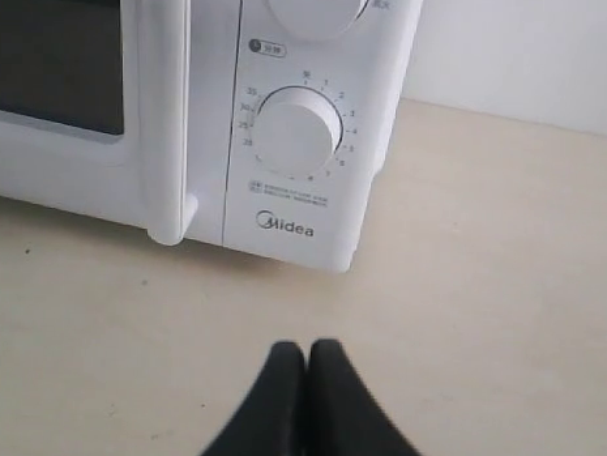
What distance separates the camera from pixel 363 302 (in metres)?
0.412

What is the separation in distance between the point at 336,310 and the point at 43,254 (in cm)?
18.8

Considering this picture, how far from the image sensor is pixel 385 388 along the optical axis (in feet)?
1.167

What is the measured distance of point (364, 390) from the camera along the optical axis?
0.317 feet

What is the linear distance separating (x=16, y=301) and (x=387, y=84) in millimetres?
242

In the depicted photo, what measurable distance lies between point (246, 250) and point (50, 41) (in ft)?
0.523

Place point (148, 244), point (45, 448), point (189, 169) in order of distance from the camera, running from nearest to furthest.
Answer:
point (45, 448)
point (189, 169)
point (148, 244)

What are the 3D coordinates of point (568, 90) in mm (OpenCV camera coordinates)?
(266, -138, 643)

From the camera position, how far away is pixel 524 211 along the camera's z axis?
52.8cm

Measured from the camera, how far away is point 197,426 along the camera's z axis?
12.65 inches

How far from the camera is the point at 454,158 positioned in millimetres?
590

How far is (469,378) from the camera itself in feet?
1.212

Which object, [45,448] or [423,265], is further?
[423,265]

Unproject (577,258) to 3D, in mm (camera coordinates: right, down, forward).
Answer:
(205, 22, 483)

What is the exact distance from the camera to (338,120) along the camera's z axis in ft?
1.094

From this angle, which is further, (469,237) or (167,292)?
(469,237)

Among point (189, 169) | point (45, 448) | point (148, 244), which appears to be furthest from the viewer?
point (148, 244)

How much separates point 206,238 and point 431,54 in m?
0.360

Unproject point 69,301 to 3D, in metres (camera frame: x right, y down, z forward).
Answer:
(-0.136, 0.043, 0.381)

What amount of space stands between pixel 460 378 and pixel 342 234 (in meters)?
0.106

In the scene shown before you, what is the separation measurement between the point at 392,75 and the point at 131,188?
0.167 meters

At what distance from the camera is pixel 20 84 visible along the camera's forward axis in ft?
1.195

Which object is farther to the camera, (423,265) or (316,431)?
(423,265)
